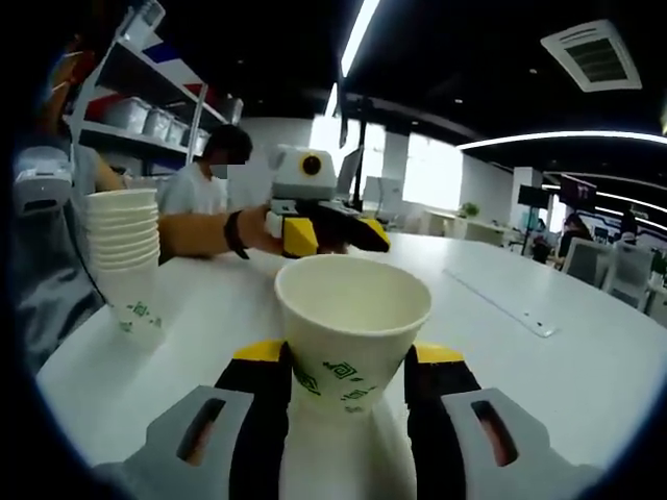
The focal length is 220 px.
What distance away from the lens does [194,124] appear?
163.5 cm

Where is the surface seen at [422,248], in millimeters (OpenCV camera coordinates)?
(255, 13, 680)

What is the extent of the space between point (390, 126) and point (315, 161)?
5.35 metres

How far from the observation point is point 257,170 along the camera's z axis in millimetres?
4598

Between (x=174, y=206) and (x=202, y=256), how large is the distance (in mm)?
648

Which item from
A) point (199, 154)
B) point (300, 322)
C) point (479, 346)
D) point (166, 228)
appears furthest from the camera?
point (199, 154)

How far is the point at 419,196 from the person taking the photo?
5152mm

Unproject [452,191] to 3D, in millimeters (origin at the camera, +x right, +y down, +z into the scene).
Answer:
(2885, -1407, 5209)

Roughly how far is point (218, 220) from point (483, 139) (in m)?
5.54

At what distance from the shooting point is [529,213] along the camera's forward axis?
2.63 metres

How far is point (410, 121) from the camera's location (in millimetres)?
4208

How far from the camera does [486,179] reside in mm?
5207

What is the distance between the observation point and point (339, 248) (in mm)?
263

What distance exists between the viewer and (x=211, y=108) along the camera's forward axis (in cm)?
191.7

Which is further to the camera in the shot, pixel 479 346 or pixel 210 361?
pixel 479 346

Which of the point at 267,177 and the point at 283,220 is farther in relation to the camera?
the point at 267,177

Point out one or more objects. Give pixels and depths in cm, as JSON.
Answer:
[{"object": "strip", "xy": [500, 298], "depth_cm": 32.7}]

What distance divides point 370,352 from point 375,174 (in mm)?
5097
